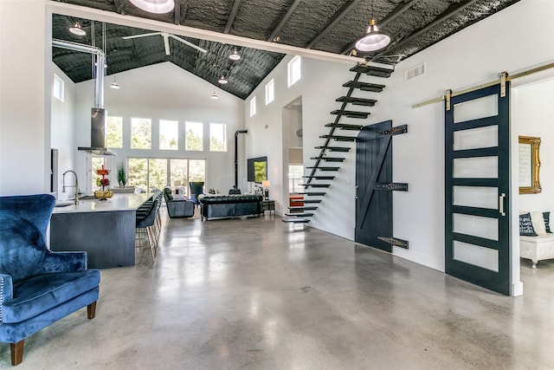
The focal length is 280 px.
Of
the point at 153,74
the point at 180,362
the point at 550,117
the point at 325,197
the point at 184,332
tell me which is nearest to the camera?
the point at 180,362

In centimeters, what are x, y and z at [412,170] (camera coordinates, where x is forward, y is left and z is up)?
(445, -216, 23)

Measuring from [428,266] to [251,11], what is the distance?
425cm

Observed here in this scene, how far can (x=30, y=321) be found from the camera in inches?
80.3

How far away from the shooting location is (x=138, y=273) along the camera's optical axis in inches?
154

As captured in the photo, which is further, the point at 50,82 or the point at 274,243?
the point at 274,243

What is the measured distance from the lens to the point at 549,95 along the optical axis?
179 inches

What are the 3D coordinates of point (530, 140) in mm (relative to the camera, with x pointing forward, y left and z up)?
(4562, -4143, 722)

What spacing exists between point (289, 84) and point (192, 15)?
602 cm

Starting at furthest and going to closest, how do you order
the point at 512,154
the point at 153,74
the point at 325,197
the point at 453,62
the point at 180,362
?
the point at 153,74 → the point at 325,197 → the point at 453,62 → the point at 512,154 → the point at 180,362

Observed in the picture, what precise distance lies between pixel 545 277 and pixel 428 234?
1494 mm

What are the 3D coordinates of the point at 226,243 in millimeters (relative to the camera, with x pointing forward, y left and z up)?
(5660, 1028, -1195)

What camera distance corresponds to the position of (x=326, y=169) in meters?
6.52

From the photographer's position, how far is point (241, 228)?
7414 mm

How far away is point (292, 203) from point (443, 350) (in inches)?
302

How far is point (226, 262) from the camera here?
4.43 m

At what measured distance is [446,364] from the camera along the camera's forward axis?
1.99 metres

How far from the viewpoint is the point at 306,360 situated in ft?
6.68

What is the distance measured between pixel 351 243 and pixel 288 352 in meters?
3.90

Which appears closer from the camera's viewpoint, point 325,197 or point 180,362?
point 180,362

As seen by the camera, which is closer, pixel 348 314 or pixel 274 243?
pixel 348 314

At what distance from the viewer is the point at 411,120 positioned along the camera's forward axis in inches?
175

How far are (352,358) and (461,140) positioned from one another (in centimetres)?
307
